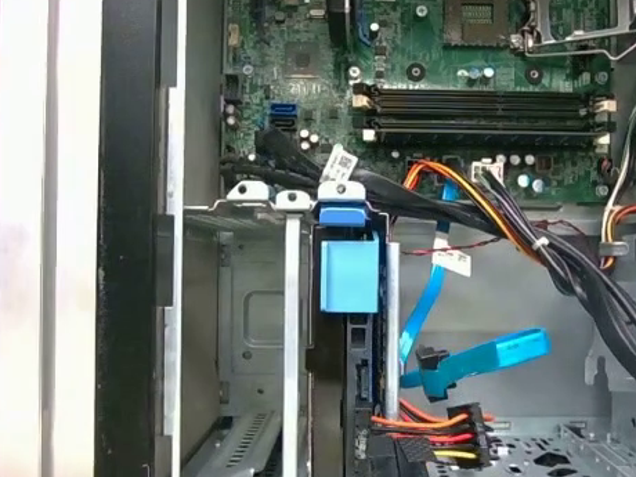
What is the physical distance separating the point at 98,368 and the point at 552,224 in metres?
0.270

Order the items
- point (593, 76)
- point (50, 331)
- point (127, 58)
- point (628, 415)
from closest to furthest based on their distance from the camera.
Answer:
point (127, 58) < point (628, 415) < point (593, 76) < point (50, 331)

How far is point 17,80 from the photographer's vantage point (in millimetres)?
378

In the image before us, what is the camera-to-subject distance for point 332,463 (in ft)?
0.661

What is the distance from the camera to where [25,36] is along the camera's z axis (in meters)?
0.380

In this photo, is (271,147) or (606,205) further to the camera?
(606,205)

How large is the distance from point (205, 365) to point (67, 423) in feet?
0.404

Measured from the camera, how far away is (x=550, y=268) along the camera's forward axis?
0.280m

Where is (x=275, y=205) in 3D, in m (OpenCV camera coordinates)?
(-0.015, -0.012, 0.206)

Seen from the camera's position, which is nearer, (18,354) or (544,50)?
(544,50)

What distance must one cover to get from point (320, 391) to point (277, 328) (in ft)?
0.506

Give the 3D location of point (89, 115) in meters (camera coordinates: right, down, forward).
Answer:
(-0.151, -0.081, 0.376)

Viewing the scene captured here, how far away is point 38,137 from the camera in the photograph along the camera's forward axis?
1.234ft

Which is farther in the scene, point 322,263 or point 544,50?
point 544,50

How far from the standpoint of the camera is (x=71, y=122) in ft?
1.233

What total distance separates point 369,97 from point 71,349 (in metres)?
0.252

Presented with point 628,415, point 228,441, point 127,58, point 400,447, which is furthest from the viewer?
point 628,415

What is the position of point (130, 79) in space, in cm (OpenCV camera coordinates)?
(-6.3, -5.4, 19.1)

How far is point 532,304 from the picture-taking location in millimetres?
351

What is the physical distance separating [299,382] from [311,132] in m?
0.183

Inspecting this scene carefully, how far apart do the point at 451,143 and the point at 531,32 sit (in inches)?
3.51

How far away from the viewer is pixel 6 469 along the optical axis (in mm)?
368

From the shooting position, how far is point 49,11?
380mm
